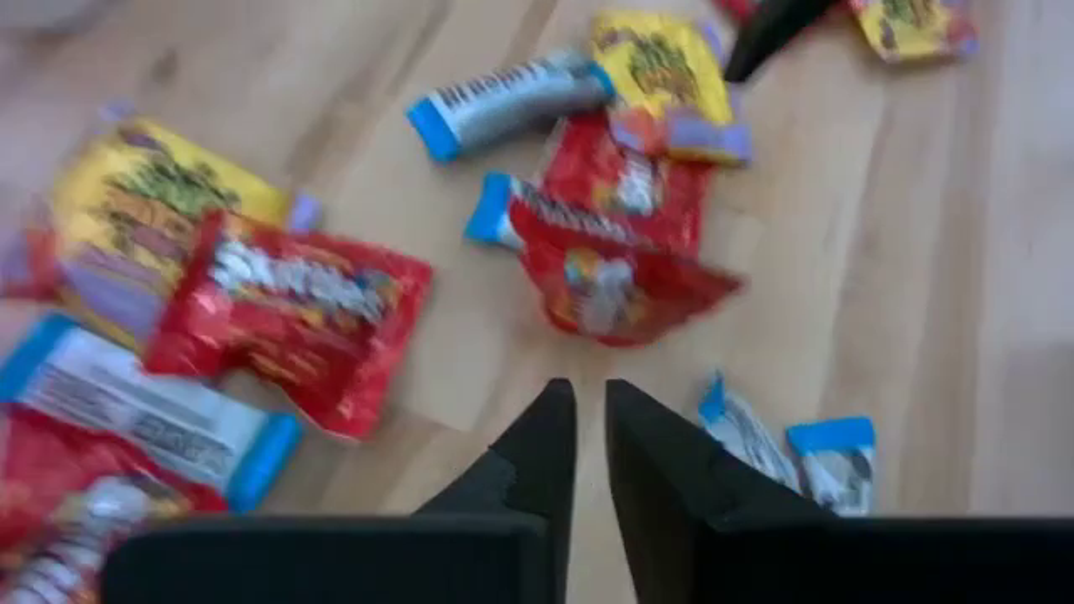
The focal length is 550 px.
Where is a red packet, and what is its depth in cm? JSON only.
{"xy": [643, 190], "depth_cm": 22.8}
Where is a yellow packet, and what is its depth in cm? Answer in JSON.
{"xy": [658, 51], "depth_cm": 25.7}
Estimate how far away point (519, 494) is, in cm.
6.2
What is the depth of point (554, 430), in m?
0.081
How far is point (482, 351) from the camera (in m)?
0.210
